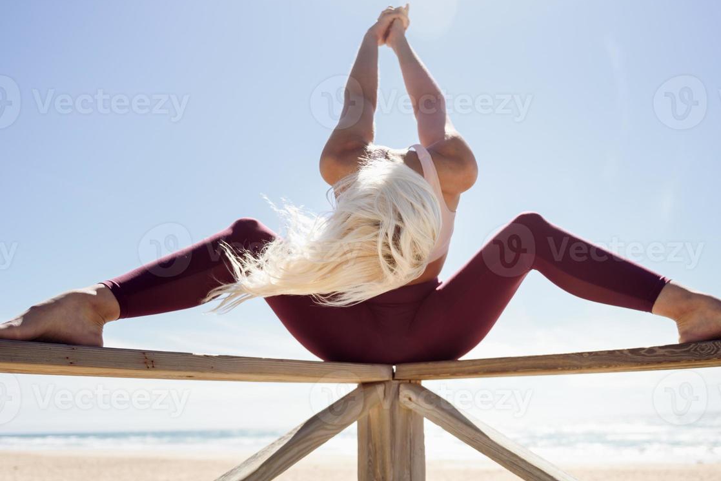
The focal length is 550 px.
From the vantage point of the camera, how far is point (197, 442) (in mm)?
34889

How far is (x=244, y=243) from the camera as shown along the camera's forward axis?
188cm

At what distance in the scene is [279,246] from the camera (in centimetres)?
179

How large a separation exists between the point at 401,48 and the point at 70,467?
24229mm

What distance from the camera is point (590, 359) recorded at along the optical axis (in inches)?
62.8

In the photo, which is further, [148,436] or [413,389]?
[148,436]

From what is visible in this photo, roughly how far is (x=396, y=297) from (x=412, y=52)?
3.79ft

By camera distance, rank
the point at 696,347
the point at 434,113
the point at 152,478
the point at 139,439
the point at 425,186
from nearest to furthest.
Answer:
the point at 696,347 → the point at 425,186 → the point at 434,113 → the point at 152,478 → the point at 139,439

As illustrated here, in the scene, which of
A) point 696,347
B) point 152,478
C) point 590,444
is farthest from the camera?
point 590,444

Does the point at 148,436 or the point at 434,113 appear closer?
the point at 434,113

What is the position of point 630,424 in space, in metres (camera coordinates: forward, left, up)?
(32.44, -16.56, -11.28)

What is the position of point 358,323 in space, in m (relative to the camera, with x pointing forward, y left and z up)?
(1.94, 0.01, -0.30)

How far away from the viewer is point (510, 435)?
97.3 ft

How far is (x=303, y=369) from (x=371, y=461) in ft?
1.67

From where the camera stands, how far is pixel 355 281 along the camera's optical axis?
5.66ft

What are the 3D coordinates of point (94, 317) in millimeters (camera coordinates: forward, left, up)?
(1527, 731, -215)

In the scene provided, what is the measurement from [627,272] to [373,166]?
2.84ft

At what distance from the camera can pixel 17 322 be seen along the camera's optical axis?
1.36 m

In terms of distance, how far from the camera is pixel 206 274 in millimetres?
1771

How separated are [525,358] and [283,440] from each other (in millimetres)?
812

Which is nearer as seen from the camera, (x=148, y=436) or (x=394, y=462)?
(x=394, y=462)

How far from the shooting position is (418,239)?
1.71 meters

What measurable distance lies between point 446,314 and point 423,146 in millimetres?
614
